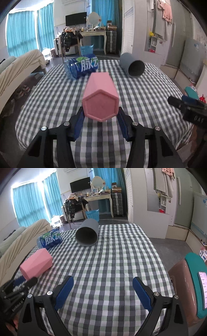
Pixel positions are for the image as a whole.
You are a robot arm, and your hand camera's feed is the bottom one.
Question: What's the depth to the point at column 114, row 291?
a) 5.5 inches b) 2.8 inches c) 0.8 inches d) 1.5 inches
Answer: a) 5.5 inches

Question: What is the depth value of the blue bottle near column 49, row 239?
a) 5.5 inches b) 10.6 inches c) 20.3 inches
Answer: b) 10.6 inches

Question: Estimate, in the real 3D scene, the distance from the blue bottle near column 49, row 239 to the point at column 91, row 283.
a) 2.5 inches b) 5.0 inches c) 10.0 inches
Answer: c) 10.0 inches

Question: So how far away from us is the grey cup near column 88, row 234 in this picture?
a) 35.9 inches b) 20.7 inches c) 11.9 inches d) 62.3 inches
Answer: c) 11.9 inches

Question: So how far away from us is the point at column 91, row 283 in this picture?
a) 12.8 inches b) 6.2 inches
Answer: b) 6.2 inches

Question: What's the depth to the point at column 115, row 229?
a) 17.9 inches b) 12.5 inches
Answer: b) 12.5 inches

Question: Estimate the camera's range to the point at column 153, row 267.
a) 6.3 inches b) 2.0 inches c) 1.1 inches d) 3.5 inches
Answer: a) 6.3 inches

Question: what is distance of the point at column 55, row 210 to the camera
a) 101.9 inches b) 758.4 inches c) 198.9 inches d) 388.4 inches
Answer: a) 101.9 inches

